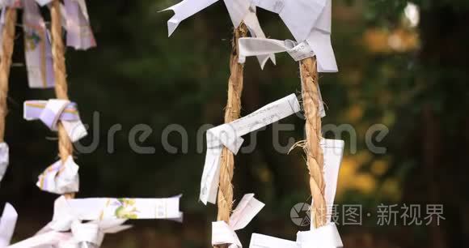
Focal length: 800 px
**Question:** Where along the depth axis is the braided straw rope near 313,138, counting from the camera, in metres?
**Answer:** 0.618 m

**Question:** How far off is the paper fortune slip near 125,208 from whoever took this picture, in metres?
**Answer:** 0.695 m

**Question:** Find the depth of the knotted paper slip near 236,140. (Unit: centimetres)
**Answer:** 64.0 cm

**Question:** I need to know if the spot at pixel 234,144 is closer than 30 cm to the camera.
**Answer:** nope

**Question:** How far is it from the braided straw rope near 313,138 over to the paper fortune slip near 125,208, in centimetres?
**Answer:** 18.4 cm

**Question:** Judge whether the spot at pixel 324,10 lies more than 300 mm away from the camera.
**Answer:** yep

